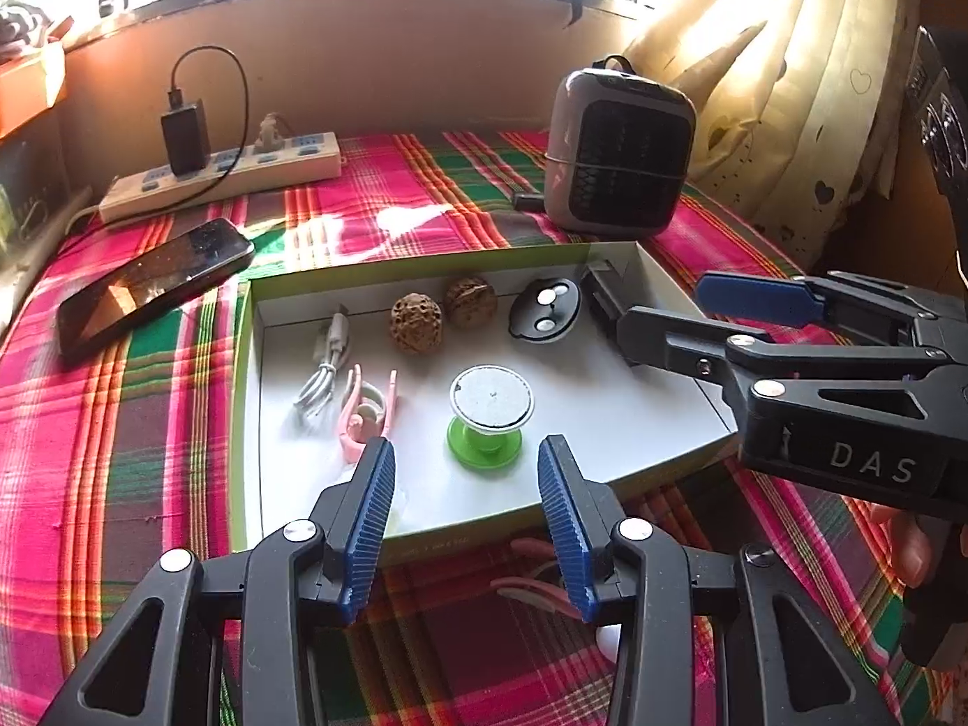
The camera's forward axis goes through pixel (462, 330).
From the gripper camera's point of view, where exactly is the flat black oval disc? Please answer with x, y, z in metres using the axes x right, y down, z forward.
(0.044, -0.014, 0.230)
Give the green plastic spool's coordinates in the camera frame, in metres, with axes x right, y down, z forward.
(0.010, 0.030, 0.161)
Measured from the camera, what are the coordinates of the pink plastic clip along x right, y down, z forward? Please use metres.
(-0.043, 0.032, 0.180)
